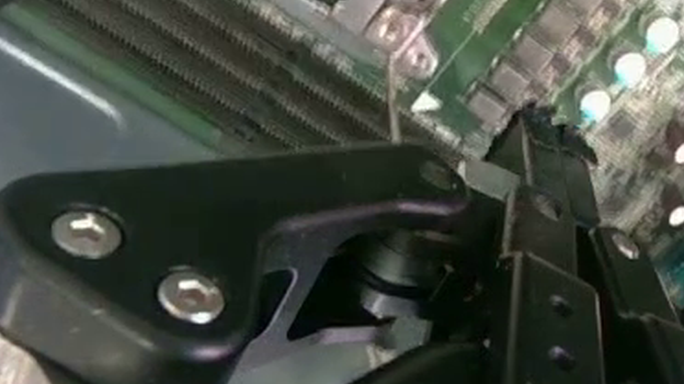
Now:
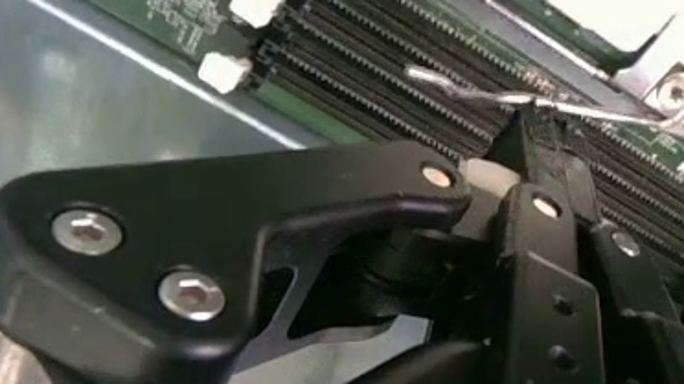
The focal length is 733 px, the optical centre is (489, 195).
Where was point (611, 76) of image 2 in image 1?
[330, 9]
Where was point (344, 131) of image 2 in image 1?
[98, 60]
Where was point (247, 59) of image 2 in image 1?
out of view
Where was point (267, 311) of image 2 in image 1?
on the gripper
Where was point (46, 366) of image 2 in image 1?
on the gripper
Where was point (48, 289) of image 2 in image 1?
on the gripper
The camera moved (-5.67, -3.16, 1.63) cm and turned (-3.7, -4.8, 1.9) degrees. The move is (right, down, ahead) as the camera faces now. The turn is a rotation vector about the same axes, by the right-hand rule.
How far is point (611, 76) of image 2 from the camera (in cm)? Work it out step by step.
Same point in image 1: (330, 9)
Lens distortion: small
Without the rotation = (330, 9) rotated by (3.7, 4.8, -1.9) degrees = (384, -35)
Shift in x = 384 − 611 = -227 px
Pixels from centre = 384 − 489 = -105 px
Depth = (focal length × move right − pixels from centre × move ahead) / shift = (733 × (-5.67) − (-105) × 1.63) / (-227) = (-4156.11 − (-171.15)) / (-227) = -3984.96 / (-227) = 17.6 cm
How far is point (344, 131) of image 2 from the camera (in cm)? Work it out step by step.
Same point in image 1: (98, 60)
Lens distortion: small
Without the rotation = (98, 60) rotated by (3.7, 4.8, -1.9) degrees = (164, 29)
Shift in x = 164 − 344 = -180 px
Pixels from centre = 164 − 489 = -325 px
Depth = (focal length × move right − pixels from centre × move ahead) / shift = (733 × (-5.67) − (-325) × 1.63) / (-180) = (-4156.11 − (-529.75)) / (-180) = -3626.36 / (-180) = 20.1 cm
